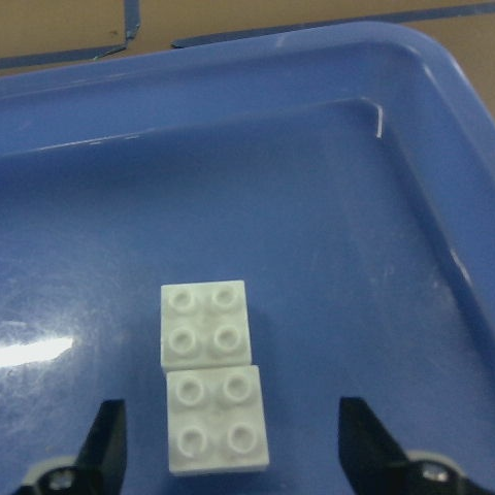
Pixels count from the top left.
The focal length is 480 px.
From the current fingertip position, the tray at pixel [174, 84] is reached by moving 23 millimetres left, 129 millimetres up and 91 millimetres forward.
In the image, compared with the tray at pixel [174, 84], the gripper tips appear lower.
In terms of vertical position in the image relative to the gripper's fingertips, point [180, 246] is further up.
